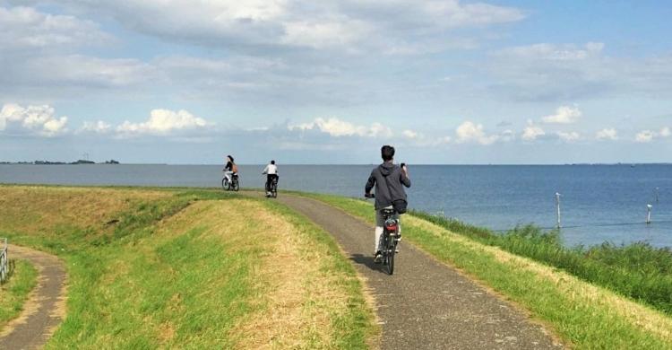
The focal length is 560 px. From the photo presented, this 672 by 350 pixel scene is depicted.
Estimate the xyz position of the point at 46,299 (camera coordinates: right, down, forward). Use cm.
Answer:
(-1234, 528, 2380)

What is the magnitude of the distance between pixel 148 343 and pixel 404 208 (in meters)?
7.24

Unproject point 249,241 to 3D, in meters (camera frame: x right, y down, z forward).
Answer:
(-3.28, 2.53, 21.20)

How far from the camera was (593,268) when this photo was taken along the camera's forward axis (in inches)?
711

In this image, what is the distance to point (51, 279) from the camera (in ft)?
91.2

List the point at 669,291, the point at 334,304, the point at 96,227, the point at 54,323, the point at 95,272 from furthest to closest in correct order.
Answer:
the point at 96,227
the point at 95,272
the point at 54,323
the point at 669,291
the point at 334,304

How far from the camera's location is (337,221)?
25781mm

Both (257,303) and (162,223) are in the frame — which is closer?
(257,303)

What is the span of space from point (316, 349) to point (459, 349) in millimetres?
2209

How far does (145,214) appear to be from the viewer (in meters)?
37.9

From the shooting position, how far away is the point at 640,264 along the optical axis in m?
25.1

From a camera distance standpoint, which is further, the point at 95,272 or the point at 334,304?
the point at 95,272

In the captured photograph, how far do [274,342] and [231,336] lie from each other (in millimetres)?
1609

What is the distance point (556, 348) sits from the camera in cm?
847

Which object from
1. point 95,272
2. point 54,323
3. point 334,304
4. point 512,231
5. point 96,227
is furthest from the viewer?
point 96,227

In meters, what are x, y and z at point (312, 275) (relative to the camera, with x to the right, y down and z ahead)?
(-0.59, 2.52, 13.98)

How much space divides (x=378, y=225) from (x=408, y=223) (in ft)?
37.0

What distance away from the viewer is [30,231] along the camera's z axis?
42812 mm

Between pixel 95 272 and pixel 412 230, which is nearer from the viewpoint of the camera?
pixel 412 230

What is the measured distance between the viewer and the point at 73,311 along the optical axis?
68.7 ft

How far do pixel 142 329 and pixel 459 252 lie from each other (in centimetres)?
955

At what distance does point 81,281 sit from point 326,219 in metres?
11.8

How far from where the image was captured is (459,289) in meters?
12.4
